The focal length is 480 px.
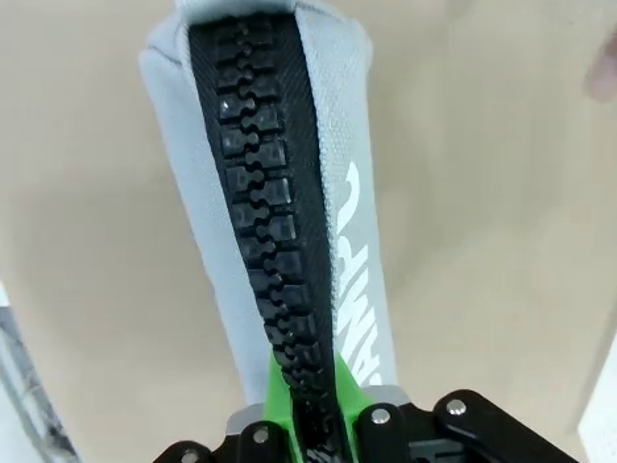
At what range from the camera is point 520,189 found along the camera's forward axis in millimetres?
263

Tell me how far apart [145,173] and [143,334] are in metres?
0.097

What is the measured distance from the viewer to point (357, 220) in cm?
13.5

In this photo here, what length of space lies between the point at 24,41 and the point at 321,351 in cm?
19.0

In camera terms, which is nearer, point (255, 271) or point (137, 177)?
point (255, 271)

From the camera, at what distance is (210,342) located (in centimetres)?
27.0

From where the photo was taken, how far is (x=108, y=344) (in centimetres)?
25.8

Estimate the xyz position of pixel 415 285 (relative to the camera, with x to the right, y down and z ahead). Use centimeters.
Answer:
(6.4, 3.2, 28.0)

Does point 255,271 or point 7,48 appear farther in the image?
point 7,48

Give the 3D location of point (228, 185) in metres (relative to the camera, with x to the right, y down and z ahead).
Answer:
(-0.017, -0.010, 0.102)

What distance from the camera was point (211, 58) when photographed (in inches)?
3.96

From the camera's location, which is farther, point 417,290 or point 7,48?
point 417,290

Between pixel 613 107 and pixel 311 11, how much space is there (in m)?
0.222

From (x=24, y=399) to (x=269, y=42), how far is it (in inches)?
69.05

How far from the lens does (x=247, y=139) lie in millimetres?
100

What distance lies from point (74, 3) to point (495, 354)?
1.087ft

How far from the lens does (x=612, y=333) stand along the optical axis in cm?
31.3

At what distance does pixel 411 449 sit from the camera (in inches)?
4.06

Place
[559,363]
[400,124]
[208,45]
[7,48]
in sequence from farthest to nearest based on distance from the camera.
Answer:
[559,363] > [400,124] > [7,48] > [208,45]

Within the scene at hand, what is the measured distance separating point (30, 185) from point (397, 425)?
0.203 m

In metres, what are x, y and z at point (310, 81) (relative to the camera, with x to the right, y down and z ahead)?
(0.001, -0.034, 0.104)

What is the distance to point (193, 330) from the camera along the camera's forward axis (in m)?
0.264

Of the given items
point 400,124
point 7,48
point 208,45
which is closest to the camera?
point 208,45
